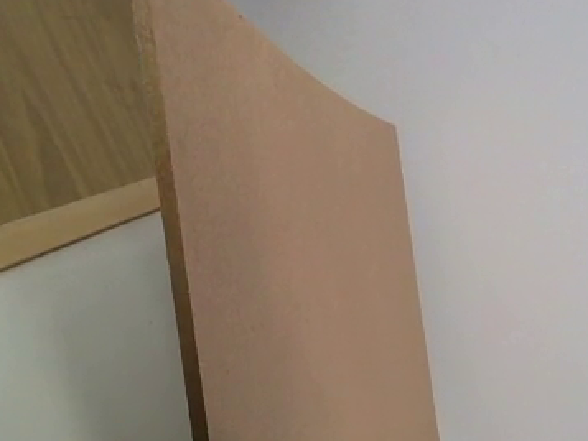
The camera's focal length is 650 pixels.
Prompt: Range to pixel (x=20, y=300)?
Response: Around 27.9 cm.

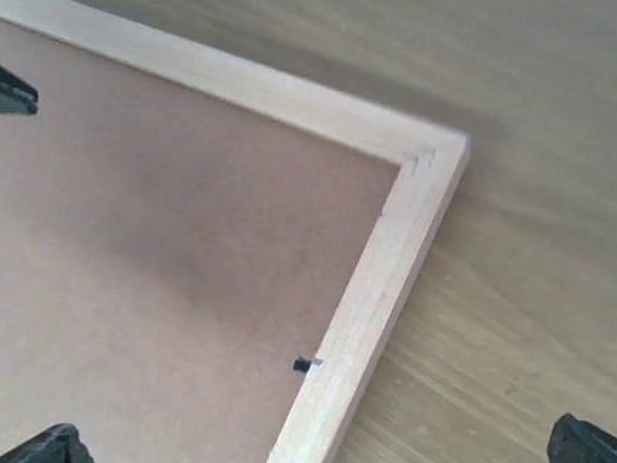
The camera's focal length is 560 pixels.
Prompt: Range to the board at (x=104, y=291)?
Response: Around 23.4 cm.

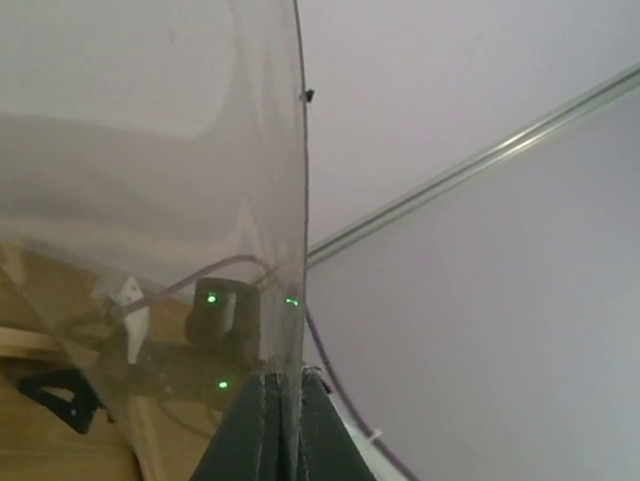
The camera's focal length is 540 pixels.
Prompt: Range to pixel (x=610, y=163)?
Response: Around 93.6 cm.

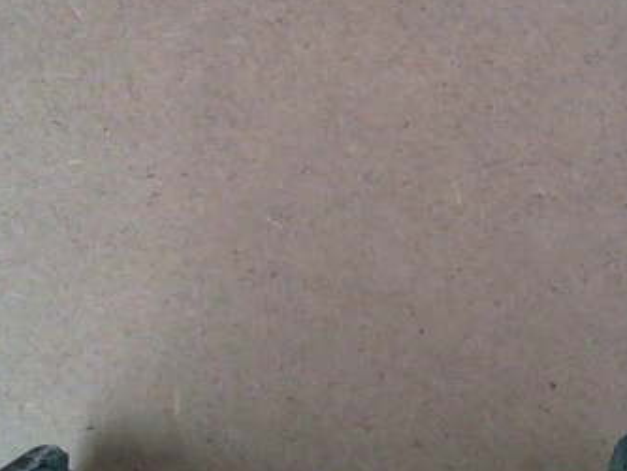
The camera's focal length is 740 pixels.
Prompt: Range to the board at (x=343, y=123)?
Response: Around 12.4 cm.

